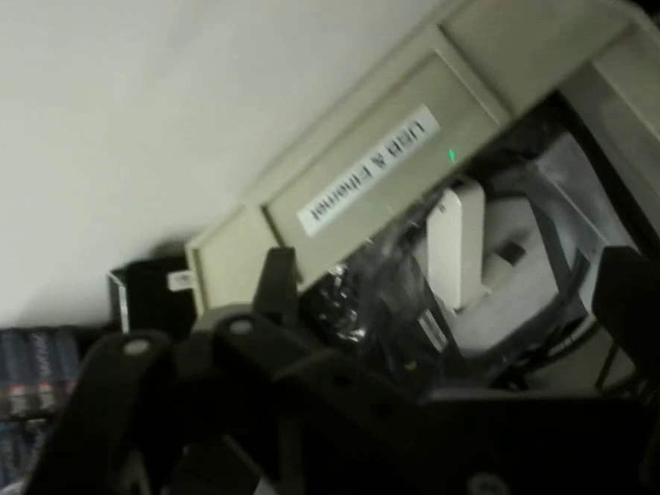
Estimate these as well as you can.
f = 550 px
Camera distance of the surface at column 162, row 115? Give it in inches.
9.9 in
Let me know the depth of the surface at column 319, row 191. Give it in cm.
22.6 cm
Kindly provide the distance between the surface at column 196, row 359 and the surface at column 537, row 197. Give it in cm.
25.0 cm
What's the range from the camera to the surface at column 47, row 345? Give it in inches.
12.8 in
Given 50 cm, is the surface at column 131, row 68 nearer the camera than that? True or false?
true
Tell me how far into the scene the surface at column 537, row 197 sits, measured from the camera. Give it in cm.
30.7 cm
